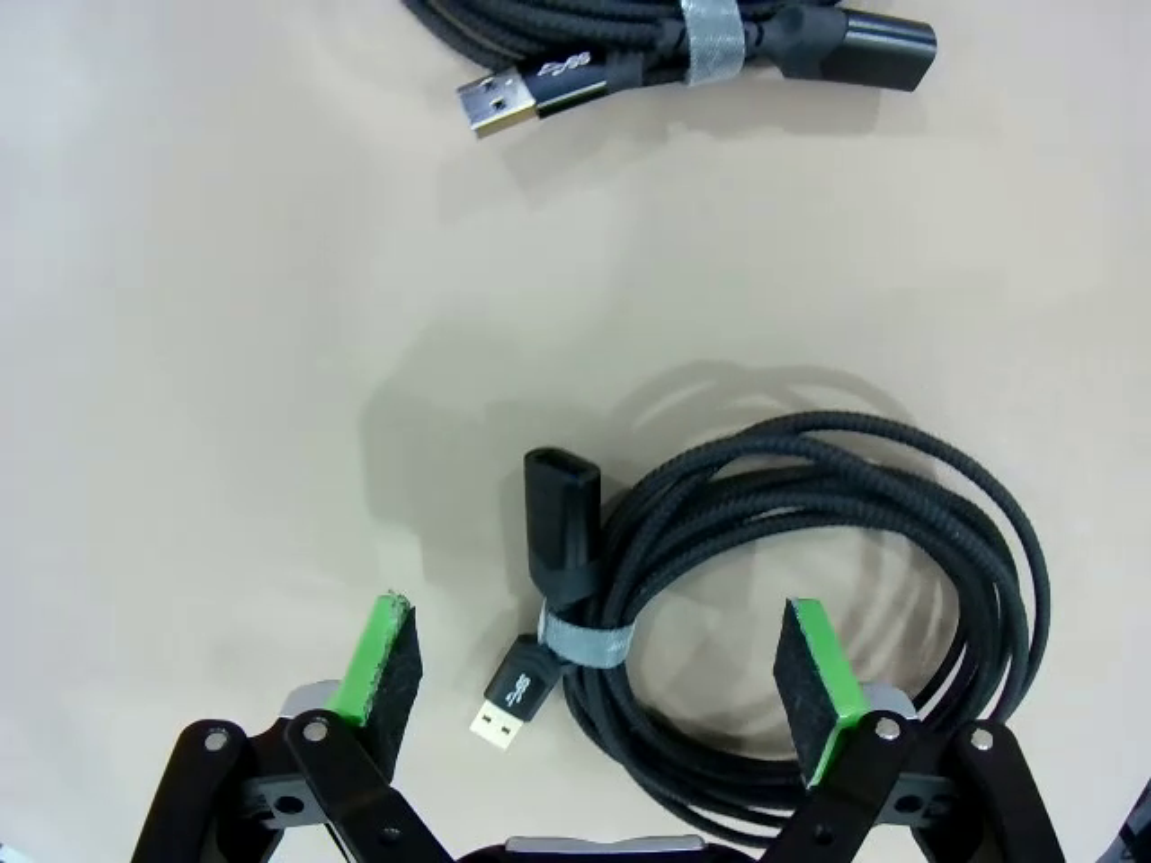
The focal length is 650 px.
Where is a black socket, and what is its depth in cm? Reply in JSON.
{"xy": [558, 504], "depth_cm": 13.3}
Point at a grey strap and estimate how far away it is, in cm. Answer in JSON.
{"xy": [585, 640], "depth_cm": 14.7}
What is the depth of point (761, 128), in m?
0.124
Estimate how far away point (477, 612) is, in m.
0.167
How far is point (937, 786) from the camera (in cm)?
8.2
